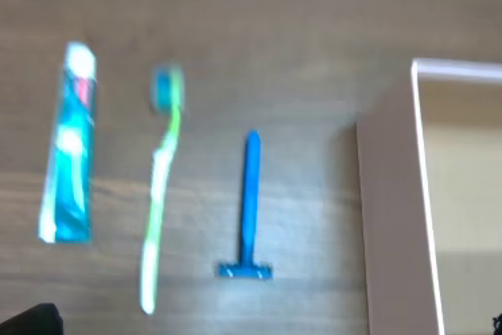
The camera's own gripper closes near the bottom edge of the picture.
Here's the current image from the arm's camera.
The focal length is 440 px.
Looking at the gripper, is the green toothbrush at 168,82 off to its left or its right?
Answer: left
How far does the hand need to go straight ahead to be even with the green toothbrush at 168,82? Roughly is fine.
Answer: 28 cm
